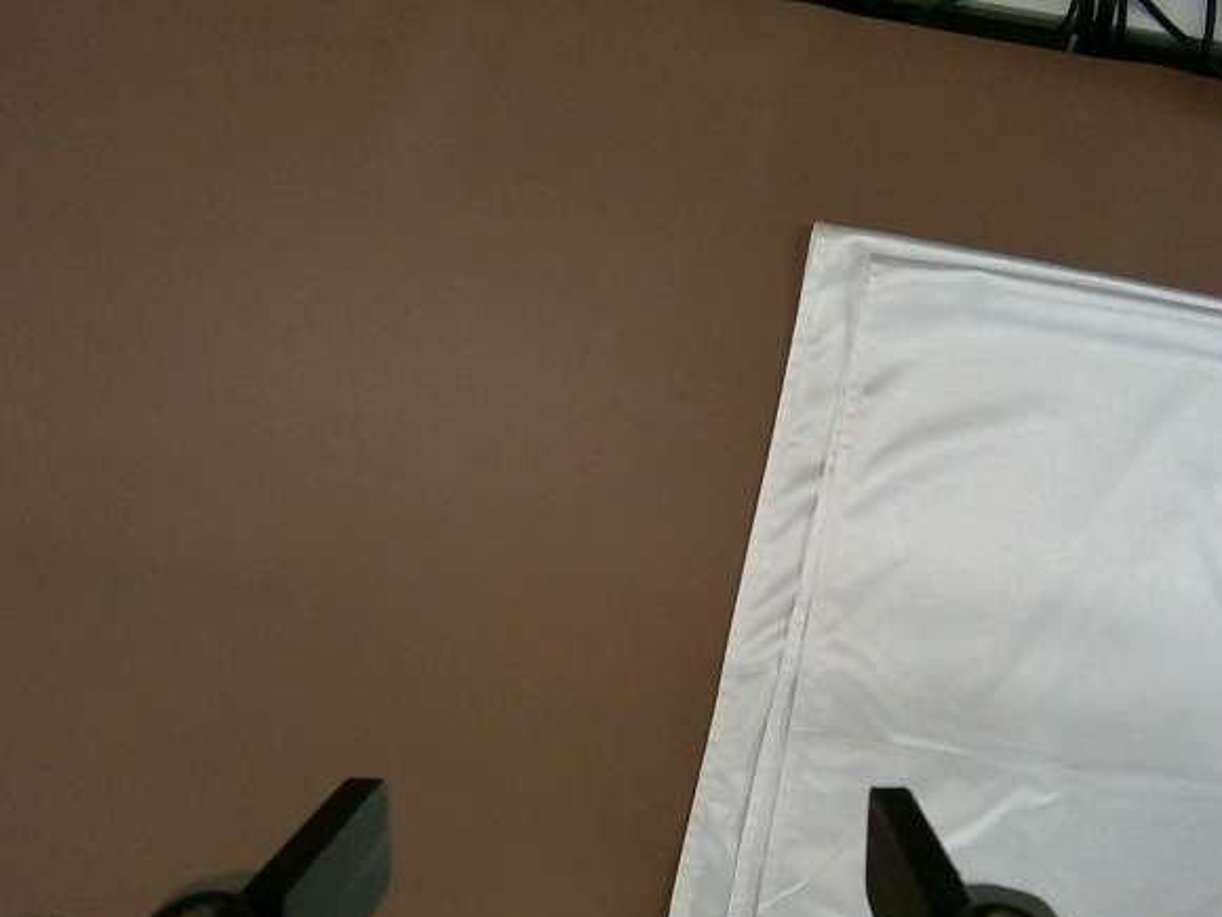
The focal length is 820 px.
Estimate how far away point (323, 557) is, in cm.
60.5
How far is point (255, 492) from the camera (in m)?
0.603
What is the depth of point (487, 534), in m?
0.605
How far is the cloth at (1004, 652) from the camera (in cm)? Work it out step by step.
Real size ~ 46.8 cm
Edges: (1004, 258), (1004, 884)
Apparent size = 884 - 258 = 626 px
Distance from the camera = focal length * real size / apparent size = 820 * 46.8 / 626 = 61.3 cm
